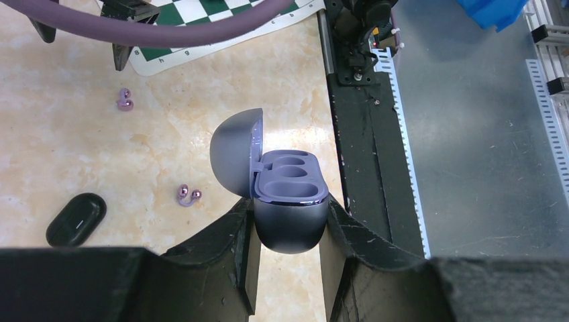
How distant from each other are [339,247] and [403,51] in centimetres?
53.0

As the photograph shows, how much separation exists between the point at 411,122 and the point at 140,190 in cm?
43.2

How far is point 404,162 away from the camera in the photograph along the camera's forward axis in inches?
18.71

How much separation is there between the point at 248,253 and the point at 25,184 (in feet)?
1.171

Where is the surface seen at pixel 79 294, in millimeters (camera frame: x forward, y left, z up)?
(31, 23, -15)

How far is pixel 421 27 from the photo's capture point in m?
0.554

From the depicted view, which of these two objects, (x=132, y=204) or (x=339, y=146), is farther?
(x=339, y=146)

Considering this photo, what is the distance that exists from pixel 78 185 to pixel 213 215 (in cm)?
16.3

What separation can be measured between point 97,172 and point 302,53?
34.1 centimetres

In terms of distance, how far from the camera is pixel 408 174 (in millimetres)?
472

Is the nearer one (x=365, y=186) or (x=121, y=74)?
(x=121, y=74)

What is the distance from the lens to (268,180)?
0.102m

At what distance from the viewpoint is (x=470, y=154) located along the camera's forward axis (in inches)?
20.45

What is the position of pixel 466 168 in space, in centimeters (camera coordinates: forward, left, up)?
(50.9, -31.3, -1.2)

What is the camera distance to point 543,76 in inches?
24.56

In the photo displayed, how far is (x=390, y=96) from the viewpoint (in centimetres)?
49.5

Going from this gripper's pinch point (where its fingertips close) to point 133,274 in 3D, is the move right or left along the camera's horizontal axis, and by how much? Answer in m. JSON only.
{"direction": "left", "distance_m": 0.019}

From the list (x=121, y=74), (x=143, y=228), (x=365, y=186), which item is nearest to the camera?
(x=143, y=228)

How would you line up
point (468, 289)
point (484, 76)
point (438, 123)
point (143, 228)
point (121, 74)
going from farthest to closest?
point (484, 76)
point (438, 123)
point (121, 74)
point (143, 228)
point (468, 289)

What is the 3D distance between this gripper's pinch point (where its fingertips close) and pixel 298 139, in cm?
29.2

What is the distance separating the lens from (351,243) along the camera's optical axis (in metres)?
0.088

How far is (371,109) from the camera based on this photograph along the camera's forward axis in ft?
1.569

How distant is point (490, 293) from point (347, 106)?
1.490 feet

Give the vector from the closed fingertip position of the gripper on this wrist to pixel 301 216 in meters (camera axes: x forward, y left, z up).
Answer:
(-0.055, -0.004, 0.001)

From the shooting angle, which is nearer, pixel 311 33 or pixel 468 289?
pixel 468 289

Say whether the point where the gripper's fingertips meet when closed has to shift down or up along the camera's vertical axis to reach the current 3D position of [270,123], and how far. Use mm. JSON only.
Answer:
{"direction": "up", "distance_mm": 75}

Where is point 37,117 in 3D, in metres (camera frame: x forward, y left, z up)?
(0.346, 0.304, 0.052)
